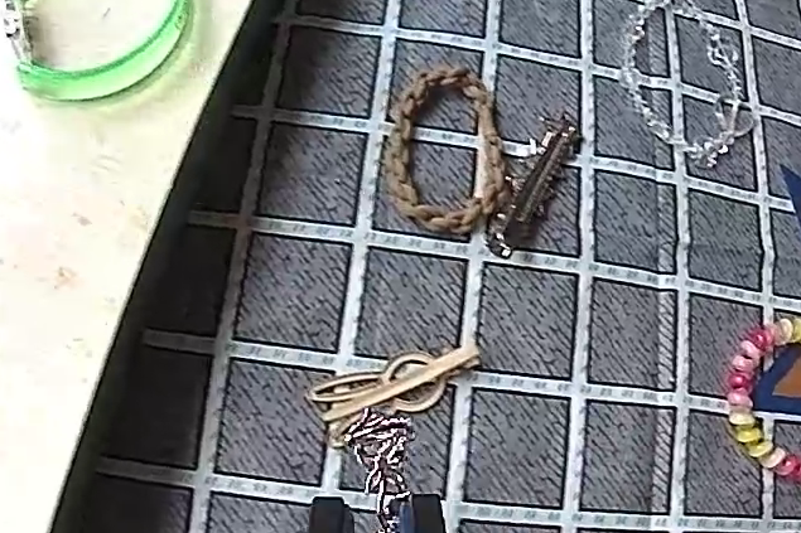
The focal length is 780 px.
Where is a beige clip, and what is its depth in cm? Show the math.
Position in the image: (408, 382)
Edge pixels: (319, 414), (479, 359)
Span in pixels = sqrt((479 - 319)**2 + (414 - 359)**2) = 169 px
Actual span ~ 5.5 cm
Depth = focal length * actual span / span in pixels = 780 * 5.5 / 169 = 25.4 cm
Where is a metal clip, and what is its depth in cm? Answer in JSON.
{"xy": [512, 228], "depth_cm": 25.8}
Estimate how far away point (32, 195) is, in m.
0.250
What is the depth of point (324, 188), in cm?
26.6
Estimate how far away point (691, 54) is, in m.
0.300
